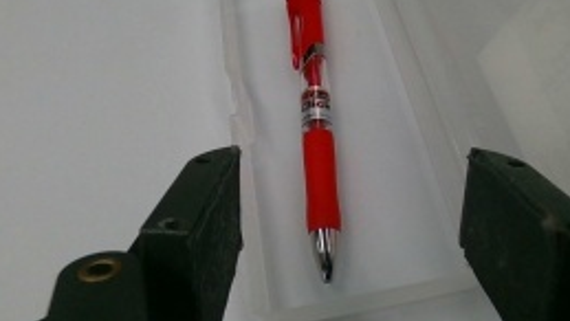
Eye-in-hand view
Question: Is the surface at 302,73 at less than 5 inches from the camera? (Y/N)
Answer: N

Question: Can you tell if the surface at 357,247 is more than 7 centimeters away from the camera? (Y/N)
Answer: Y

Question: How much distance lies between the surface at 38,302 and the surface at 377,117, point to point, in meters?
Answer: 0.142

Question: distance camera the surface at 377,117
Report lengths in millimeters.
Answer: 188

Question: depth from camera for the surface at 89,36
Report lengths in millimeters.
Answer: 240

